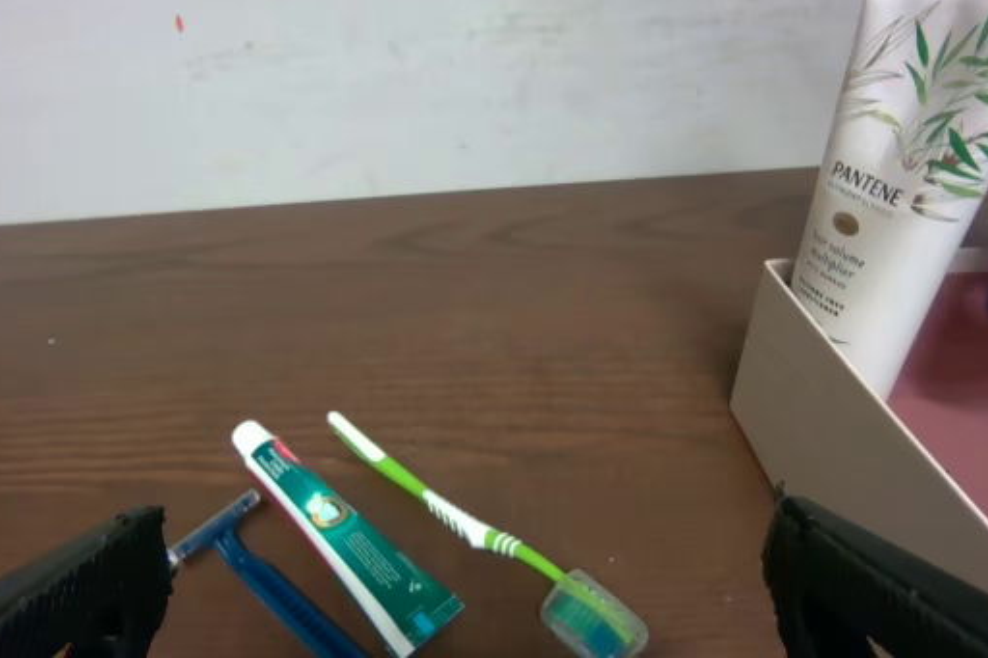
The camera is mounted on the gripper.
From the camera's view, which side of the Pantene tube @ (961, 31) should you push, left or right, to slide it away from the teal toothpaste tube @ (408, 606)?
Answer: left
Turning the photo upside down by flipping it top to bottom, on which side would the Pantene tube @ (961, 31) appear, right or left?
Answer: right
